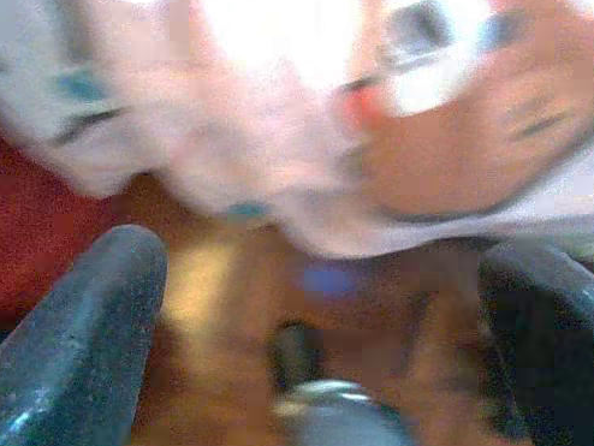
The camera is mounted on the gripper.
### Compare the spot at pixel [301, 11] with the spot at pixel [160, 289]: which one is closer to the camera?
The spot at pixel [160, 289]

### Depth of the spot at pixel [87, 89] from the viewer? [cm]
29.1 cm

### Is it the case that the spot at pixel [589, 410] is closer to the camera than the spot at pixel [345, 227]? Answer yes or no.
Yes

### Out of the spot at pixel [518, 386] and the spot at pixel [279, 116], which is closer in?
The spot at pixel [518, 386]

